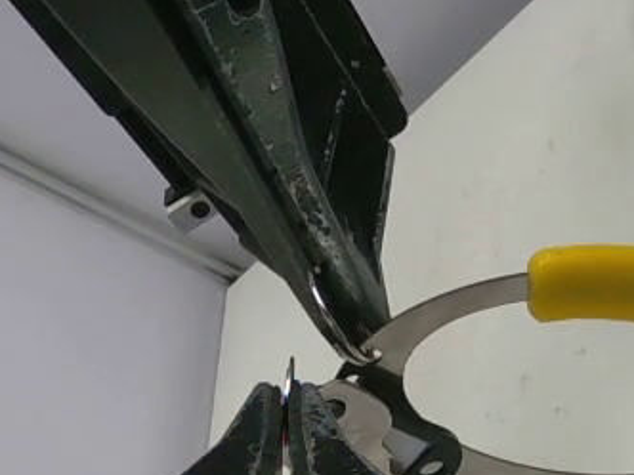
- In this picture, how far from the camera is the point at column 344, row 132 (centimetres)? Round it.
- 21cm.
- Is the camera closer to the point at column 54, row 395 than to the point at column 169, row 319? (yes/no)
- Yes.
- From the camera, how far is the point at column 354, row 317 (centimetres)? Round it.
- 16cm.
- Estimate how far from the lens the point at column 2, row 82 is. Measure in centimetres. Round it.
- 91cm.
